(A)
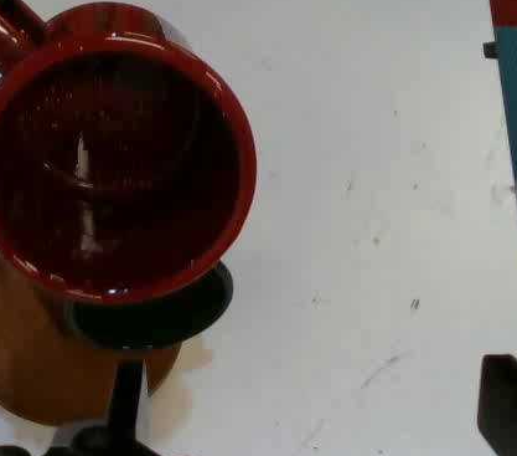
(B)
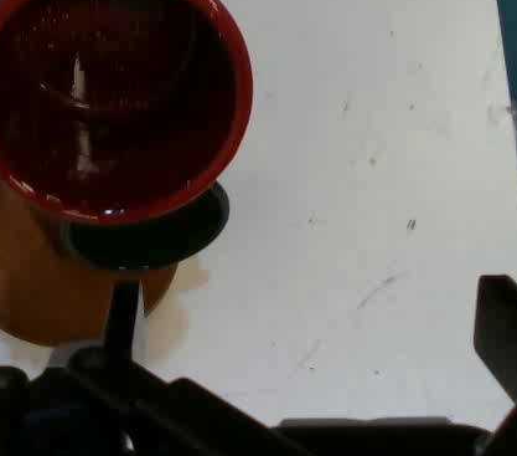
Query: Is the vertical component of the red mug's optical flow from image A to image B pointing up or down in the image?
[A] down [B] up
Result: B
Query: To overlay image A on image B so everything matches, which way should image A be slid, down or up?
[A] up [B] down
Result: A
